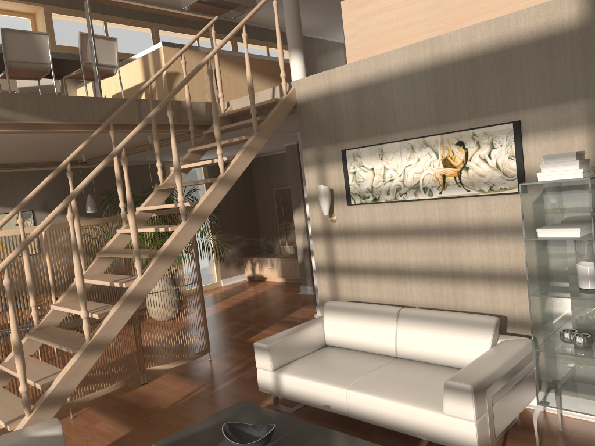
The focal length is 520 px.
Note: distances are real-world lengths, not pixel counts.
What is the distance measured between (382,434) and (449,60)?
2.67 m

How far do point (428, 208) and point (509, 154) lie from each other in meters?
0.74

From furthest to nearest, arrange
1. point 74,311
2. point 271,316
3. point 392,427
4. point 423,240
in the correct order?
point 271,316
point 423,240
point 74,311
point 392,427

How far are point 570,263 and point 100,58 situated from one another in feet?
15.6

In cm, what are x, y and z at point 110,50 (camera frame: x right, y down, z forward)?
(-197, -182, 544)

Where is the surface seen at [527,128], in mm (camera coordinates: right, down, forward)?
(1529, -631, 3420)

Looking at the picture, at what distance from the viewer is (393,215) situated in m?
4.24

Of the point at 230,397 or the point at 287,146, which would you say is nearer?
the point at 230,397

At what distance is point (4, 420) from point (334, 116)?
3.31m

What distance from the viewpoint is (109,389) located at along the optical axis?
456 centimetres

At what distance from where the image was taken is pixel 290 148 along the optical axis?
26.5 feet

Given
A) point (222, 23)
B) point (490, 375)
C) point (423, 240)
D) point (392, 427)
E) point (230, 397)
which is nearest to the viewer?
point (490, 375)

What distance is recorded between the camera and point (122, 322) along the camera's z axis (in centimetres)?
351

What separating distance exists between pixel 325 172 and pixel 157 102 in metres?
1.77

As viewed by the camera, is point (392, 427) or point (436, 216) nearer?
point (392, 427)

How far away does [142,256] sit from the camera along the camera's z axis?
3800mm

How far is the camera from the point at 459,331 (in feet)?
11.3

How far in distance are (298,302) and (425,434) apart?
187 inches

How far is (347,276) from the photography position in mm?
4660

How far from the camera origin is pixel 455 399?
9.17ft

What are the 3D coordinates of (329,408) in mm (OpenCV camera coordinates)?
(217, 1249, 3467)

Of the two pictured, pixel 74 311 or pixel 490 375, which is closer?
pixel 490 375

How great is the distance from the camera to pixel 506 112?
3.50m
